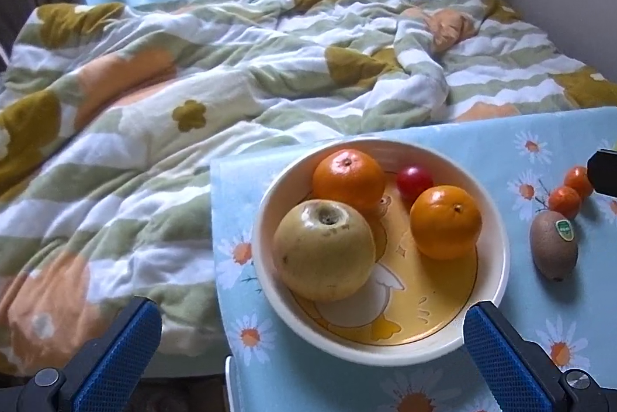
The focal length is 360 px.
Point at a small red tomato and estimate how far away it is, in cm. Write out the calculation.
Pixel: (415, 179)
Edge pixels: (399, 192), (426, 169)
Span in pixels = sqrt((426 - 399)^2 + (192 - 169)^2) = 35 px
Real span ≈ 3.1 cm
Distance from the camera = focal length * real span / span in pixels = 360 * 3.1 / 35 = 31.9 cm
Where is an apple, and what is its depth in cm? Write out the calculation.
Pixel: (324, 245)
Edge pixels: (272, 250), (375, 250)
Span in pixels = 375 - 272 = 103 px
Real span ≈ 6.9 cm
Distance from the camera = focal length * real span / span in pixels = 360 * 6.9 / 103 = 24.1 cm
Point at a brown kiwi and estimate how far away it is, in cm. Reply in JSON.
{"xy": [555, 250], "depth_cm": 25.2}
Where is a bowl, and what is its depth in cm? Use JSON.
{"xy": [405, 316], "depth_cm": 25.2}
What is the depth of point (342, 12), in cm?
95.2
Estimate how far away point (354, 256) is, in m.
0.228
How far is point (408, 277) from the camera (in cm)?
27.1
